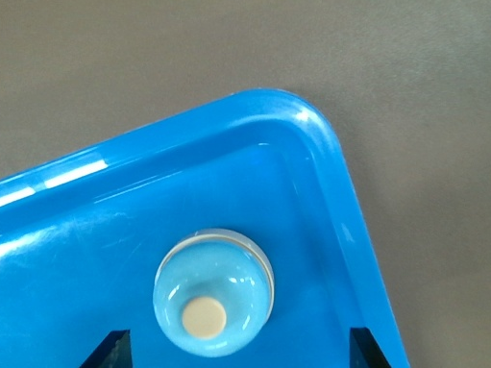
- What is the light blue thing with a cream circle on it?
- It looks like a small, shiny round cup or bowl, though I can't be sure exactly what it is.
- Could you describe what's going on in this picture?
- A glossy bright blue tray with a rounded corner sits on a plain grey-brown surface. Inside it is a small, round, light blue object with a pale rim and a cream-coloured circle. Two dark gripper tips poke in at the bottom edge of the view.
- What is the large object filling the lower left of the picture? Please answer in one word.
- Tray
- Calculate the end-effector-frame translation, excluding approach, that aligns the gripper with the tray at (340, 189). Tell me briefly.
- Just 4 centimetres right and 6 centimetres up.
